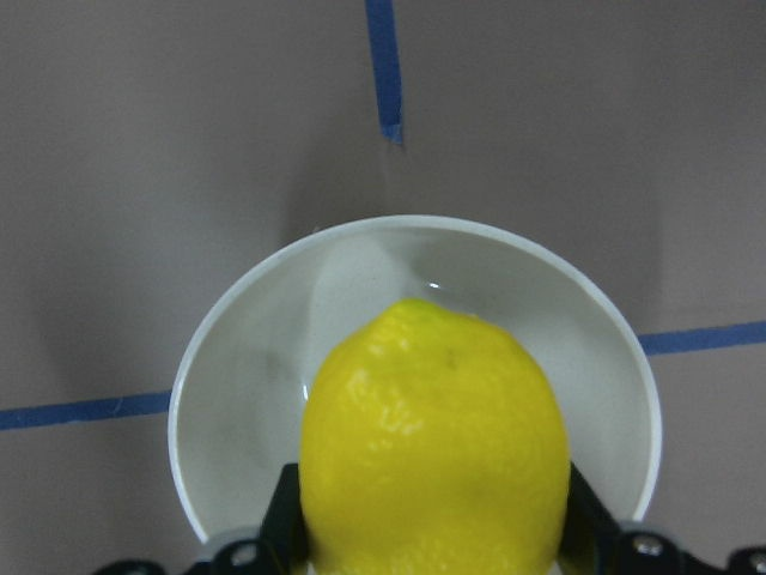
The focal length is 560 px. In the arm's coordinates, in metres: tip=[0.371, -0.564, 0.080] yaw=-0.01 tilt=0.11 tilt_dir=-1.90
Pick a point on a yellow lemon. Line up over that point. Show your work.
Yellow lemon: at (435, 452)
Where the gripper would land: (426, 488)
Error right in the picture ~ 0.002 m
Error up in the picture ~ 0.026 m
Picture right, in the arm's axes = (cos(yaw), sin(yaw)) = (cos(-0.01), sin(-0.01)) = (1.000, -0.010)
Picture up, in the arm's axes = (-sin(yaw), cos(yaw)) = (0.010, 1.000)
Move = error right * picture right + error up * picture up = 0.002 * (1.000, -0.010) + 0.026 * (0.010, 1.000) = (0.002, 0.026) m
Goal = tip + move = (0.371, -0.564) + (0.002, 0.026) = (0.373, -0.538) m
Distance to move = sqrt(0.002**2 + 0.026**2) = 0.026 m
Lined up already (within 0.02 m)? 0.026 >= 0.02, so no
